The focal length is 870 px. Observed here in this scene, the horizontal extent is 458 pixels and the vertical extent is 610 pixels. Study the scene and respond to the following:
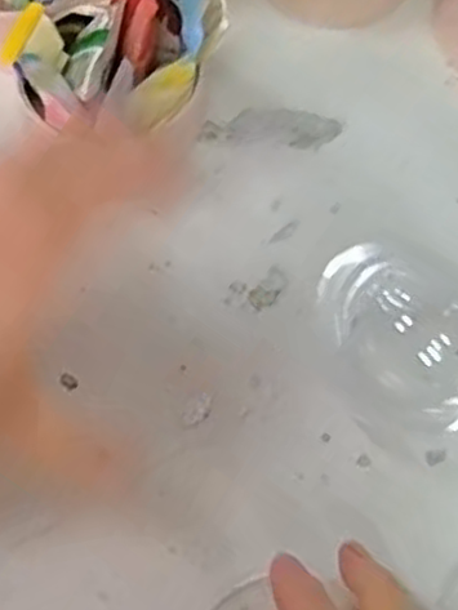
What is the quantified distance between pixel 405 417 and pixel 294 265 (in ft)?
0.279

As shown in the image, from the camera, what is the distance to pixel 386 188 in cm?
42.7

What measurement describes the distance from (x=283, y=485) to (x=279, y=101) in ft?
0.629

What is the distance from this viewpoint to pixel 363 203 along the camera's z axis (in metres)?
0.423

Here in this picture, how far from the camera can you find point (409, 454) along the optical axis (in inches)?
14.80

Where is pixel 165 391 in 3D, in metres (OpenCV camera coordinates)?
(-0.028, 0.038, 0.378)

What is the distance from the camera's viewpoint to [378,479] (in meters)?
0.370

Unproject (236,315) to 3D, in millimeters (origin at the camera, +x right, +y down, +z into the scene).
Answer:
(3, 5, 395)

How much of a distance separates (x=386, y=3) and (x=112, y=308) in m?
0.214

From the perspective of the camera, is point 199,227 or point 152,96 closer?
point 152,96

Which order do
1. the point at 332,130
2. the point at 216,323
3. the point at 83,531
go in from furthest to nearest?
the point at 332,130 → the point at 216,323 → the point at 83,531

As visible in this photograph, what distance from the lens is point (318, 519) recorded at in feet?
1.182

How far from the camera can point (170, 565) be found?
346mm

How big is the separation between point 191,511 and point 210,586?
31mm

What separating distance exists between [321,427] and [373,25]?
215mm

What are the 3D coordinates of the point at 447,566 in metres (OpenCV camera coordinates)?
(0.087, 0.106, 0.356)

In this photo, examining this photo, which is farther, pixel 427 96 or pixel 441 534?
pixel 427 96

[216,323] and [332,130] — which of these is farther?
[332,130]

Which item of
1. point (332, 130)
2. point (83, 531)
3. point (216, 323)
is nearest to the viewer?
point (83, 531)

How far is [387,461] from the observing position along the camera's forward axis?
0.374 m

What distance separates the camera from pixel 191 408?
1.231 ft

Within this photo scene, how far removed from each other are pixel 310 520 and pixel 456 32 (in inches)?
9.79

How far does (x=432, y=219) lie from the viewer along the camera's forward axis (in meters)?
0.423
